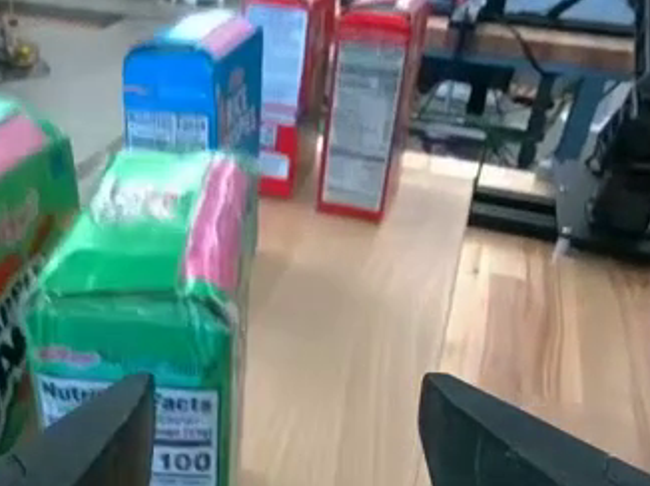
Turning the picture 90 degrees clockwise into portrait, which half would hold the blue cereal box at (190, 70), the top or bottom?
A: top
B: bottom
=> A: top
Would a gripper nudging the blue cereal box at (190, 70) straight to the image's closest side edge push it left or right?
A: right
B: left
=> B: left
